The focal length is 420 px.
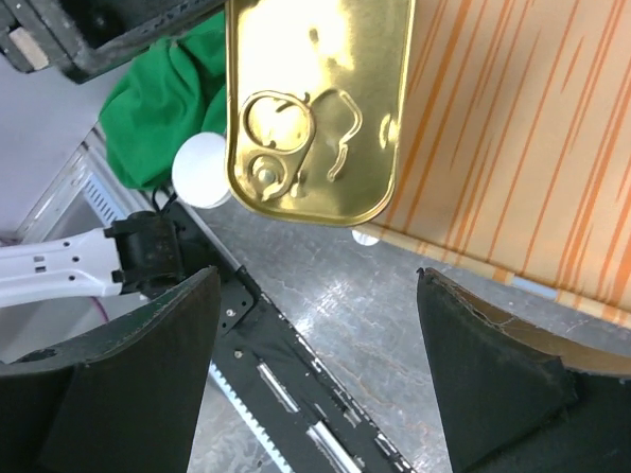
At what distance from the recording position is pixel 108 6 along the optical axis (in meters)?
0.10

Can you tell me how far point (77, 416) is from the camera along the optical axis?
6.4 cm

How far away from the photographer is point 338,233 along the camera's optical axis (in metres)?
0.50

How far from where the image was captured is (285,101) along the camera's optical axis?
0.13 metres

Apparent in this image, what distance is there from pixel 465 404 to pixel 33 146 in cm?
72.8

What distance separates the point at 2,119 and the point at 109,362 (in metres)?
0.66

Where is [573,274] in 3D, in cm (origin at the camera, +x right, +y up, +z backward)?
(9.5, -1.4, -14.9)

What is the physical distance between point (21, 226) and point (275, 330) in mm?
506

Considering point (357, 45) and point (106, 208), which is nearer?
point (357, 45)

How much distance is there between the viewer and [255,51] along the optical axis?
0.397 ft

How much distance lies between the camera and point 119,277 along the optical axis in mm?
415

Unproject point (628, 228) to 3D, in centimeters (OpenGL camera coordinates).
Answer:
(11.4, 0.3, -14.7)

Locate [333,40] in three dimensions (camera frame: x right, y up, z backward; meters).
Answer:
(0.005, 0.057, -0.120)

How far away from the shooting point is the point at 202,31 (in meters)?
0.51

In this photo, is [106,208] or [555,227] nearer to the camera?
[555,227]

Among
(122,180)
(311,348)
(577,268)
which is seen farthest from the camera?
(122,180)

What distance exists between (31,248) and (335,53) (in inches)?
15.15

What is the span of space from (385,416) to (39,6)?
46.5 cm

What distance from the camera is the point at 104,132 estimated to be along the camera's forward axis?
600mm

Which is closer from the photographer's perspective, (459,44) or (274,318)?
(459,44)

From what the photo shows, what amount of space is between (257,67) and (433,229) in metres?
0.09

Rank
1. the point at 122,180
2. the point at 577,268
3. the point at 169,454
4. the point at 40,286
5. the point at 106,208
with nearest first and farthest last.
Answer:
the point at 169,454
the point at 577,268
the point at 40,286
the point at 122,180
the point at 106,208

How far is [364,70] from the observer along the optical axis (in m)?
0.12
